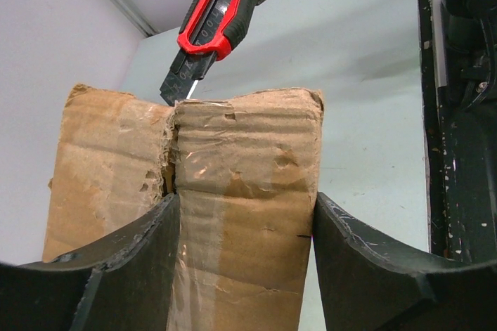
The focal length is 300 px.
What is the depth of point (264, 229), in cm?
12.7
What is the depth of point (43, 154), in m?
0.649
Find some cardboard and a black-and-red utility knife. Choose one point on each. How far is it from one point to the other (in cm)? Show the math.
Cardboard: at (107, 183), depth ≈ 14.3 cm
Black-and-red utility knife: at (214, 28), depth ≈ 15.4 cm
Difference across the image ≈ 9.3 cm
Depth difference = 15.4 - 14.3 = 1.1 cm
Distance = sqrt(difference across the image^2 + depth difference^2) = sqrt(9.3^2 + 1.1^2) = 9.4 cm
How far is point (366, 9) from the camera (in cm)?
52.6
